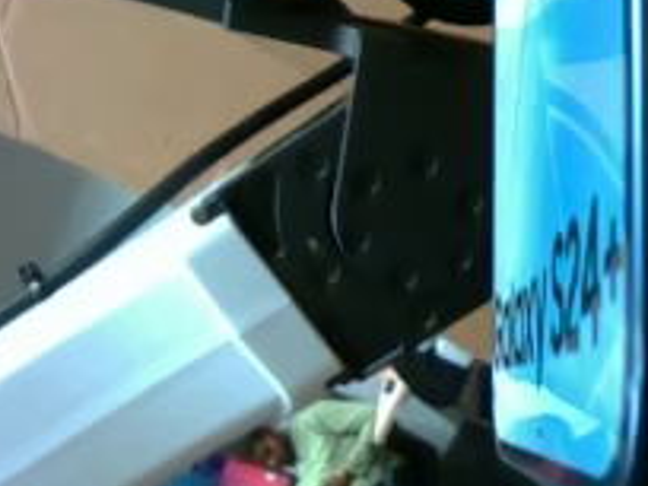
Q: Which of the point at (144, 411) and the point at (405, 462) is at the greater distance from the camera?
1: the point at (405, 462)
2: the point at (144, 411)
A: 1
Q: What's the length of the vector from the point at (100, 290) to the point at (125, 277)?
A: 0.8 cm
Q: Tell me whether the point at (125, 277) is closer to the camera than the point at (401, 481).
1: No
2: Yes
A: 2
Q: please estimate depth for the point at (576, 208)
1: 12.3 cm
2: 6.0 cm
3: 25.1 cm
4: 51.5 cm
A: 2
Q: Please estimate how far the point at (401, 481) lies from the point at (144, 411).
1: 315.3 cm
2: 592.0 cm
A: 1
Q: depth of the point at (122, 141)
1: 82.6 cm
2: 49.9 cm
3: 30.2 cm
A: 1
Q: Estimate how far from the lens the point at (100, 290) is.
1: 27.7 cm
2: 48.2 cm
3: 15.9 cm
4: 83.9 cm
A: 1
